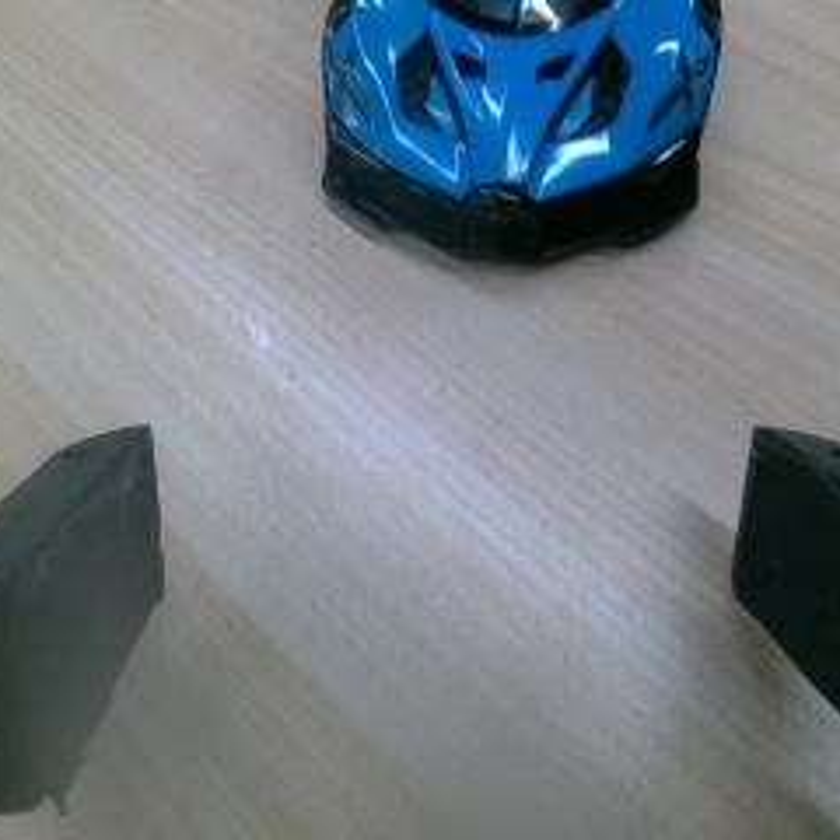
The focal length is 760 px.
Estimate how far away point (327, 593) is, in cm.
11.2
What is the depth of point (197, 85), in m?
0.165
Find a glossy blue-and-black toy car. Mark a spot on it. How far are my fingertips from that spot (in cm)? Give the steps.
Where the fingertips would meet: pixel (440, 463), depth ≈ 11.2 cm
Glossy blue-and-black toy car: pixel (519, 106), depth ≈ 12.4 cm
Ahead = object depth - fingertip depth = 12.4 - 11.2 = 1.2 cm
Right of the fingertips ≈ 1.4 cm
Down from the fingertips ≈ -5.8 cm
Distance = sqrt(ahead^2 + right^2 + down^2) = sqrt(1.2^2 + 1.4^2 + (-5.8)^2) = 6.1 cm
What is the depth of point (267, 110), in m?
0.159
